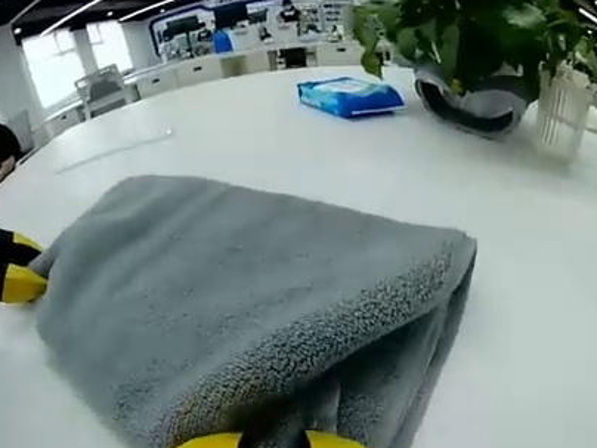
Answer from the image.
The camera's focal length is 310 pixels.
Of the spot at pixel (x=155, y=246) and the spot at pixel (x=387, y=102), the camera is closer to the spot at pixel (x=155, y=246).
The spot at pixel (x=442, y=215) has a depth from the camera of 23.3 centimeters.
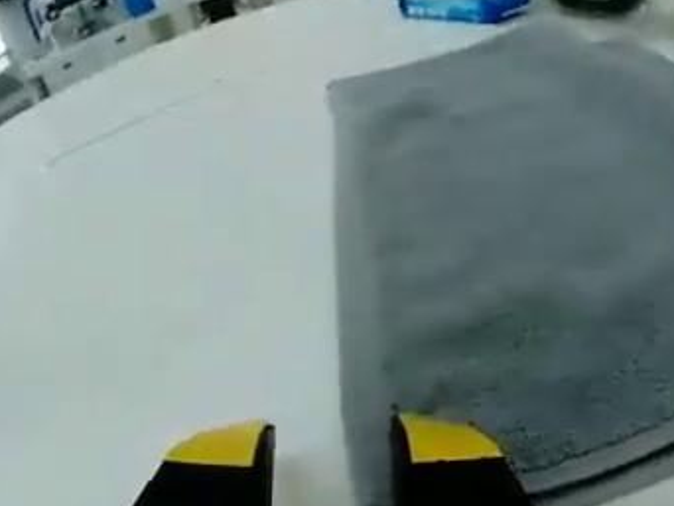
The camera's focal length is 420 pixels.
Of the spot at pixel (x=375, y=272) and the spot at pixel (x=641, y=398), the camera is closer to the spot at pixel (x=641, y=398).
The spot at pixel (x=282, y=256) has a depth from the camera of 20.4 centimeters.
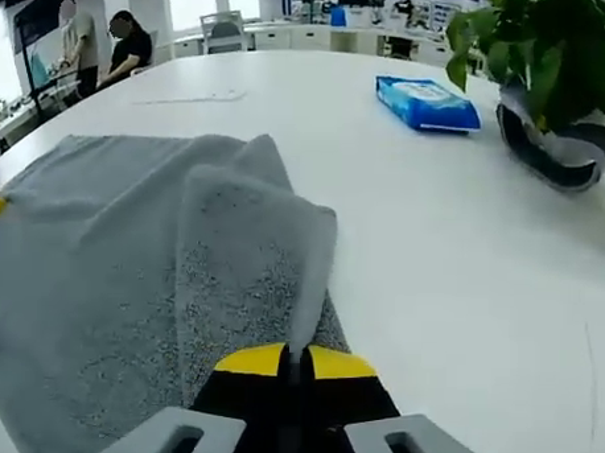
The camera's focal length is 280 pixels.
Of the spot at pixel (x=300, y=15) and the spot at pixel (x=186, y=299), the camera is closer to the spot at pixel (x=186, y=299).
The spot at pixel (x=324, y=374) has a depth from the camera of 8.7 centimeters.
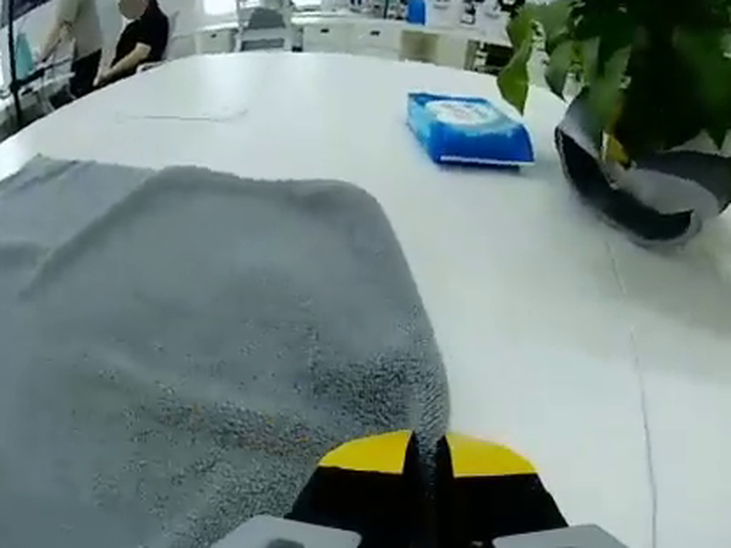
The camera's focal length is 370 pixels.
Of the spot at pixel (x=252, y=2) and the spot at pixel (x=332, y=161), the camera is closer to the spot at pixel (x=332, y=161).
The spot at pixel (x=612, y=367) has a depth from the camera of 16.6 centimeters.
